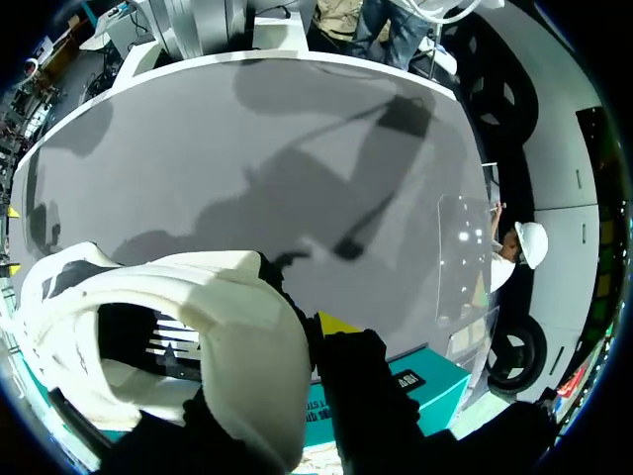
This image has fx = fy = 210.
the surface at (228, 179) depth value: 284 millimeters
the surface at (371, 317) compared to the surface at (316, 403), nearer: the surface at (316, 403)
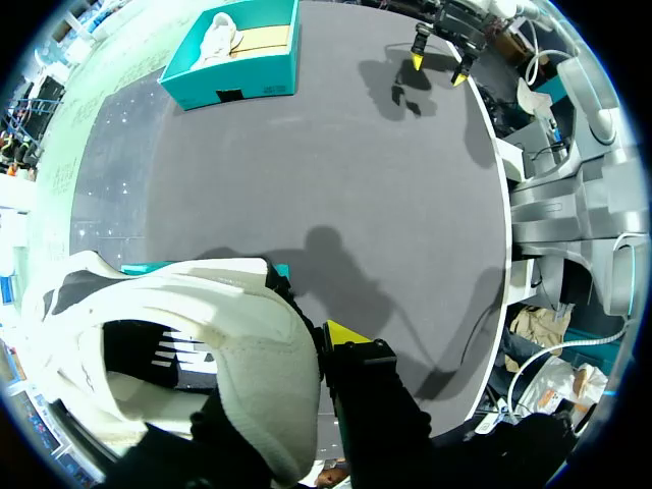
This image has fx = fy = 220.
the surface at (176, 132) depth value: 403 millimeters
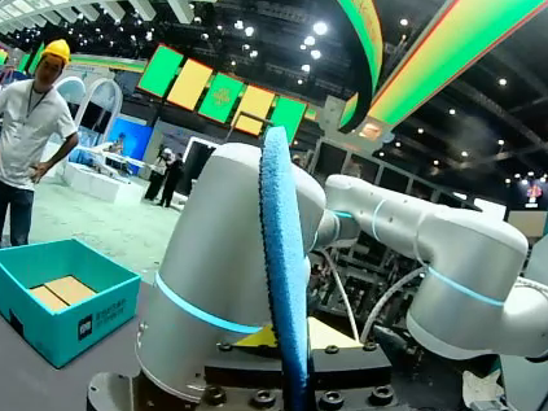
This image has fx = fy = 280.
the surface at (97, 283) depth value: 724 millimeters
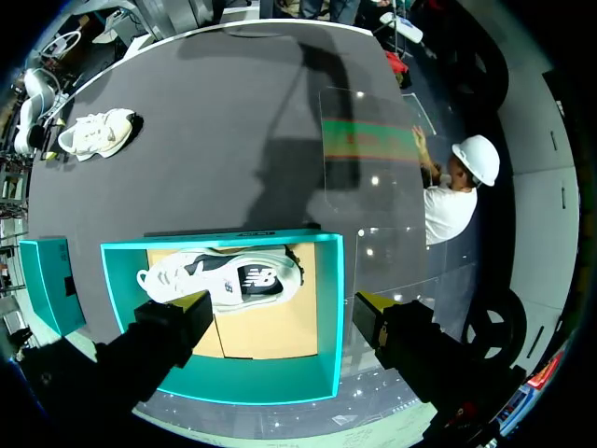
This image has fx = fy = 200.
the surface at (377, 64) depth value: 386 millimeters
